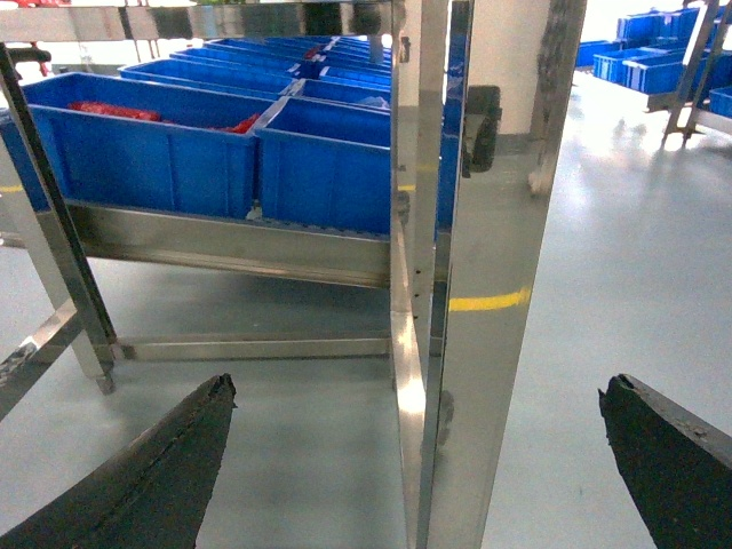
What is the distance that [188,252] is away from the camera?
0.870 meters

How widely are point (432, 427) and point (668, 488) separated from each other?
0.635 feet

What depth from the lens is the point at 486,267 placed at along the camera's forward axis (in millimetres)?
199

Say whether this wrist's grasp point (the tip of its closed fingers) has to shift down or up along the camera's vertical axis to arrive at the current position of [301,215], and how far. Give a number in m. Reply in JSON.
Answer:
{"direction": "up", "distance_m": 0.155}

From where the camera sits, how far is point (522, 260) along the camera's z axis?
0.649ft

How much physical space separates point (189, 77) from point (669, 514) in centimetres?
169.3

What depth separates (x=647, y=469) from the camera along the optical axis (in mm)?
85

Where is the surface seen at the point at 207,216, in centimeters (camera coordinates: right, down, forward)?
(-31.2, -12.4, 85.2)

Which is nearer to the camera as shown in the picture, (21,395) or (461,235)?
(461,235)

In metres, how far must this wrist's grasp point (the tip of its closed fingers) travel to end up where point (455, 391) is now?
0.147

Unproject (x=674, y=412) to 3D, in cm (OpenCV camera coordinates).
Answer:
(5.5, 2.4, 8.3)

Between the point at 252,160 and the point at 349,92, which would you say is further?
the point at 349,92

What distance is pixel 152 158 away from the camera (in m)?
0.823

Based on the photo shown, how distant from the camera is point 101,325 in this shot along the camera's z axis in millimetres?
856

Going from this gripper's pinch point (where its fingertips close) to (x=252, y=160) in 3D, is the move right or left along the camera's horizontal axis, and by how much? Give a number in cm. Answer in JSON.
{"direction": "left", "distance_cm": 23.6}

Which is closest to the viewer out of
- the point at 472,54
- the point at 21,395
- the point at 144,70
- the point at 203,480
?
the point at 203,480

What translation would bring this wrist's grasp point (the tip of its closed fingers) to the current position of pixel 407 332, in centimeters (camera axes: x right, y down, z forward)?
(4.7, 6.0, 66.3)

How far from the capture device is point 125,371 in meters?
0.942

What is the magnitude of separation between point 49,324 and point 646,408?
0.897 m

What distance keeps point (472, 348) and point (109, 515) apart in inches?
7.18

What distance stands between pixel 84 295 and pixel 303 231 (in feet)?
1.335

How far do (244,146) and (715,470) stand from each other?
2.769 feet

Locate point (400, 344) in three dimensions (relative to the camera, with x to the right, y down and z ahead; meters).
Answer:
(0.043, 0.100, 0.741)

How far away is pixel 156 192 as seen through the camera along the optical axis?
2.814 ft

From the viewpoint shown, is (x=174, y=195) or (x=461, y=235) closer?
(x=461, y=235)

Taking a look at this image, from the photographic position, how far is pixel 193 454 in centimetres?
8.1

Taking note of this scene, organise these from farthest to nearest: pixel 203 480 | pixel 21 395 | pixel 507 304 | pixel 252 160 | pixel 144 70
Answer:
pixel 144 70 > pixel 252 160 > pixel 21 395 > pixel 507 304 > pixel 203 480
